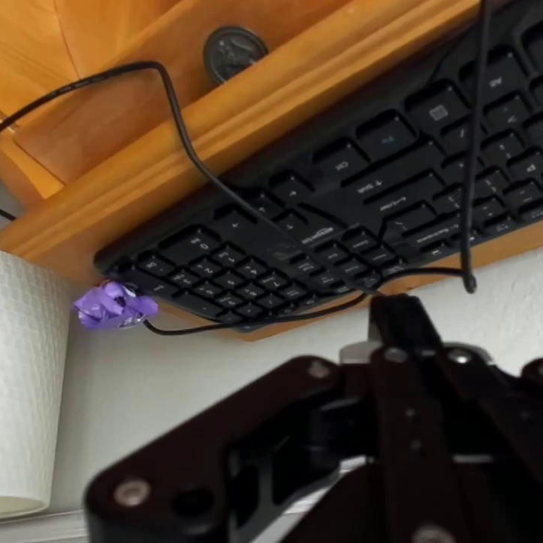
Input: If someone accidentally deleted half the image and the purple wrapper survived, which half went, right or left?
Output: Right
Input: If this photo were mirrored left to right, would the purple wrapper end up on the right half?
Output: Yes
